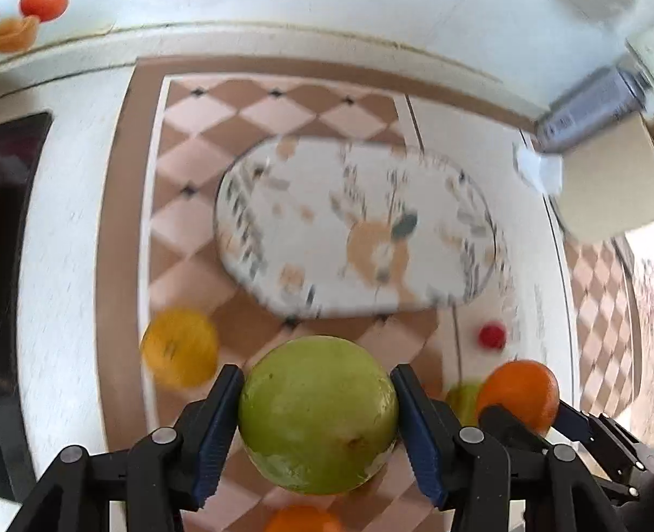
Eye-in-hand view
Depth to the spot at (573, 294), please. Answer: 39.7 cm.
Compute the norm of the vector from the spot at (409, 328) to the spot at (351, 391). Answer: 22.3 cm.
Of the spot at (409, 328) and the spot at (351, 391), which one is farther from the camera? Answer: The spot at (409, 328).
How much is the distance from the spot at (179, 292) to the spot at (573, 294)? Answer: 51.3 cm.
